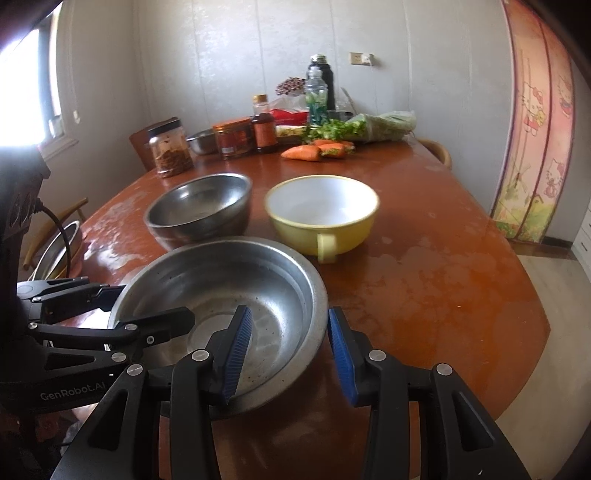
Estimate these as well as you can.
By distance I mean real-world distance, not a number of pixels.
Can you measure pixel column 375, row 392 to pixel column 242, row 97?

1411 millimetres

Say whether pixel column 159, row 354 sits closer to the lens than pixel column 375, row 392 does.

No

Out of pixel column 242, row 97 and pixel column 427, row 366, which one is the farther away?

Pixel column 242, row 97

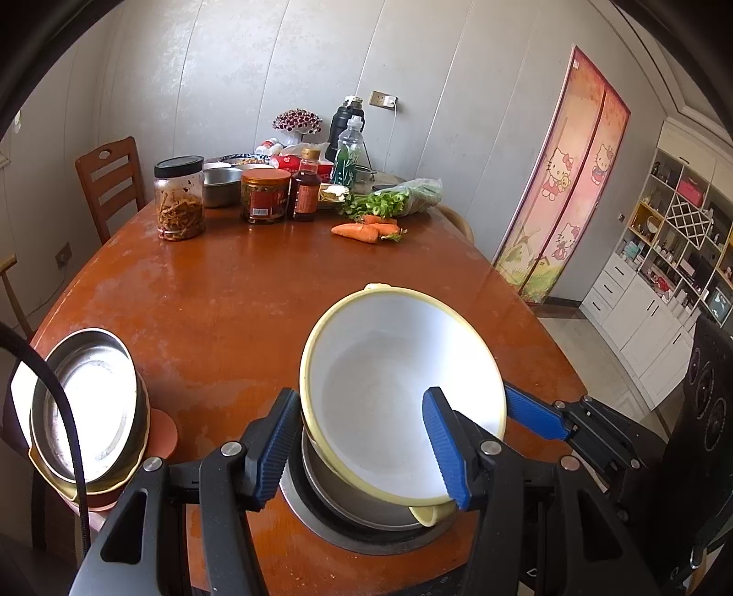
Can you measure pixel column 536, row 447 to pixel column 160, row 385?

415 millimetres

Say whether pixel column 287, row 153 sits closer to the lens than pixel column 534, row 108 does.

Yes

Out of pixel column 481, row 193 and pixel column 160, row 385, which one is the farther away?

Pixel column 481, row 193

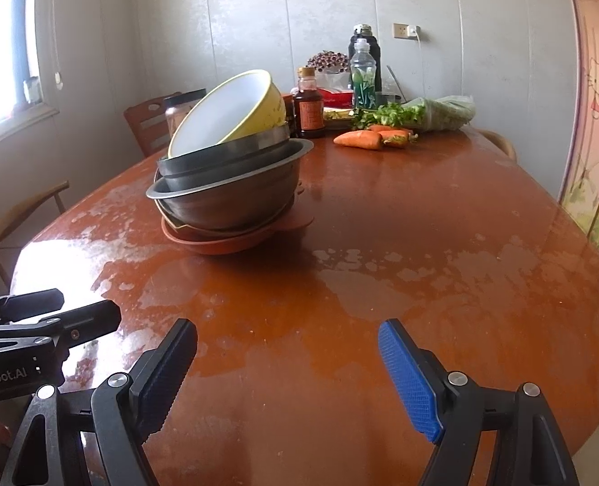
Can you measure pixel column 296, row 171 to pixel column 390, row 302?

121 millimetres

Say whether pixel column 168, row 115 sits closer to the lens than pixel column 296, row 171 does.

No

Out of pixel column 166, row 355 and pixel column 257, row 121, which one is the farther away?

Pixel column 257, row 121

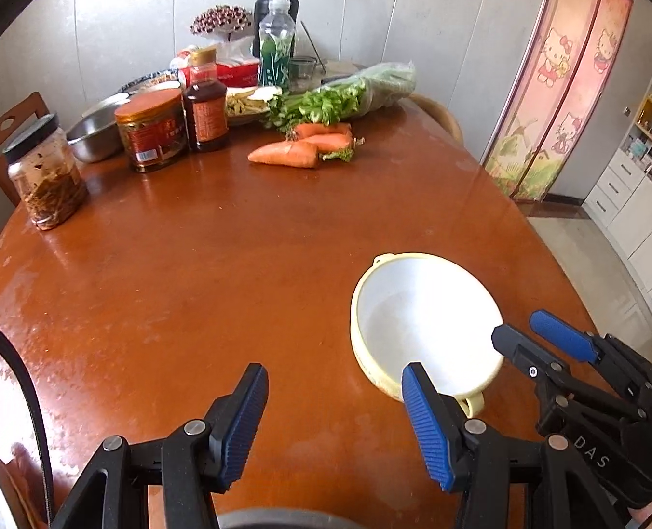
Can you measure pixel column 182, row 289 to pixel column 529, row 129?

1964 millimetres

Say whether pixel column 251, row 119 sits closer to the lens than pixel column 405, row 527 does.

No

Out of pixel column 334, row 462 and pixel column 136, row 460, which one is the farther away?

Pixel column 334, row 462

